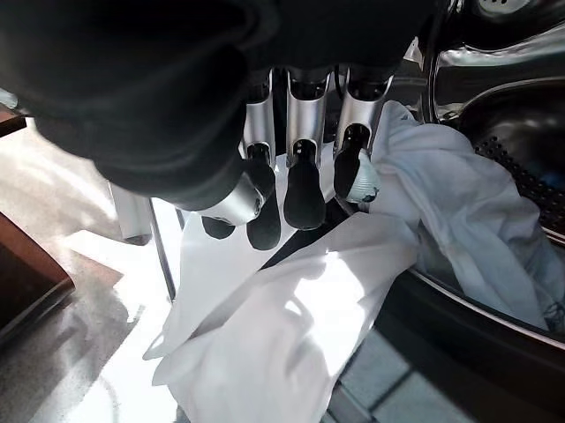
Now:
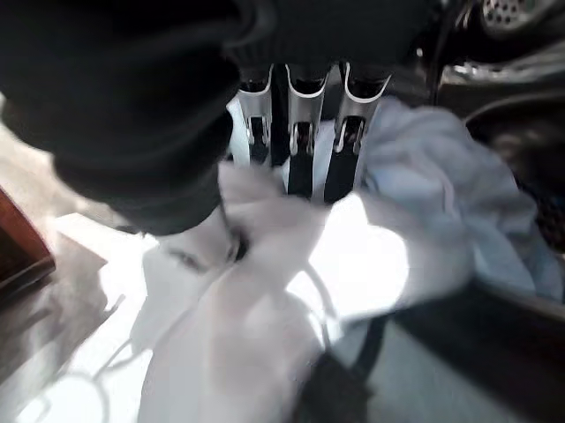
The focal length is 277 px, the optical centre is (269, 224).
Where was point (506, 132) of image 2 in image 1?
[506, 116]
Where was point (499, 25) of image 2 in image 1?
[495, 6]
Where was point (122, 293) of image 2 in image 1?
[141, 304]
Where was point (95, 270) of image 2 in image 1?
[112, 284]
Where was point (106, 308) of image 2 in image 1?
[128, 321]
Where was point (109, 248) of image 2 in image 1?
[123, 260]
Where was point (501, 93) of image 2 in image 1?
[500, 77]
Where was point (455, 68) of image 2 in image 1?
[452, 52]
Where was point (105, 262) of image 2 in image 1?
[121, 275]
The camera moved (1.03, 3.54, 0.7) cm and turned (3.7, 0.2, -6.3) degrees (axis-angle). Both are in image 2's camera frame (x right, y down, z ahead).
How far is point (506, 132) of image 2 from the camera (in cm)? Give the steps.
Same point in image 1: (506, 116)
Lens distortion: small
With the camera's turn undone = (506, 116) rotated by (-3.7, -0.2, 6.3) degrees = (509, 162)
Parallax in y = 162 - 132 = 30 px
Pixels from centre = 162 - 224 = -62 px
Depth = (focal length * move down - pixels from centre * move ahead) / parallax = (277 * 3.54 - (-62) * 0.7) / 30 = (980.58 - (-43.4)) / 30 = 1023.98 / 30 = 34.1 cm
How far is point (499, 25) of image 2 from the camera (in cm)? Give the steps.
Same point in image 1: (495, 6)
Lens distortion: small
With the camera's turn undone = (495, 6) rotated by (-3.7, -0.2, 6.3) degrees = (504, 58)
Parallax in y = 58 - 25 = 33 px
Pixels from centre = 58 - 224 = -166 px
Depth = (focal length * move down - pixels from centre * move ahead) / parallax = (277 * 3.54 - (-166) * 0.7) / 33 = (980.58 - (-116.2)) / 33 = 1096.78 / 33 = 33.2 cm
